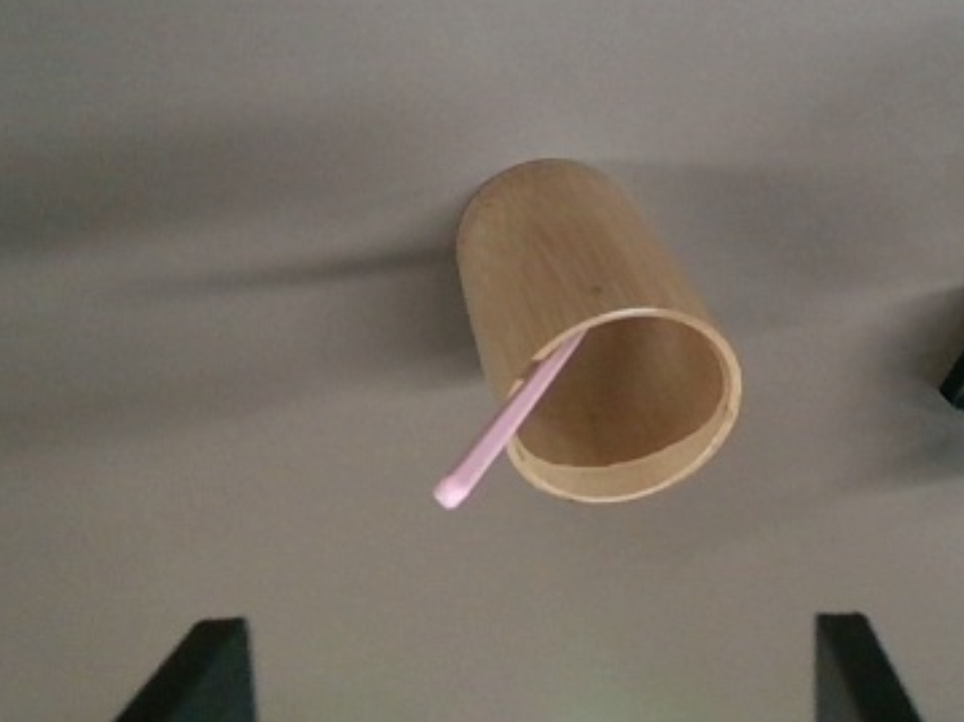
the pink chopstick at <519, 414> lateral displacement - left: 1.2cm
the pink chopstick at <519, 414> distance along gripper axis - 12.9cm
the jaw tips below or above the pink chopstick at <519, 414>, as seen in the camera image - below
